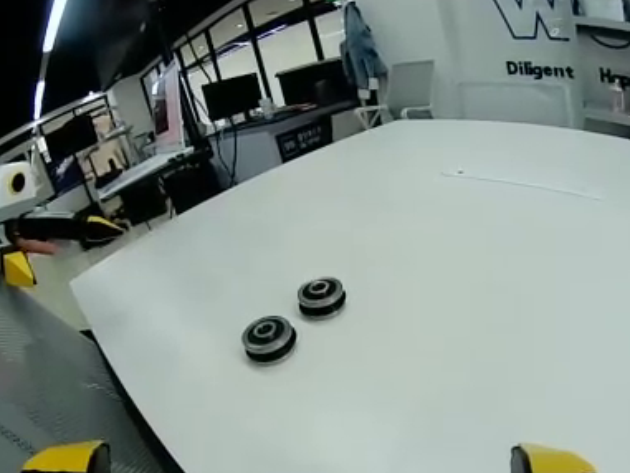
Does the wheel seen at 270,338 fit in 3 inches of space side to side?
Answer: yes
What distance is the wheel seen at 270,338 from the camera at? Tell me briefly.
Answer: Somewhere near 11 inches.
